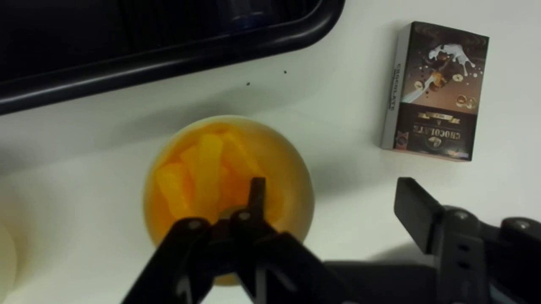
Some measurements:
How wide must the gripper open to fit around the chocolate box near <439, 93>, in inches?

roughly 2.1 inches

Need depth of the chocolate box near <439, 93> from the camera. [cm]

It's 18.5 centimetres away.

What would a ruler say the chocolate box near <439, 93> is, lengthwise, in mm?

Around 77 millimetres, longest side.

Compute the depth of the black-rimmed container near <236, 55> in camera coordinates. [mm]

Depth: 157 millimetres.

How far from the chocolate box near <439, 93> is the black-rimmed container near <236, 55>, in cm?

It's about 12.2 centimetres.

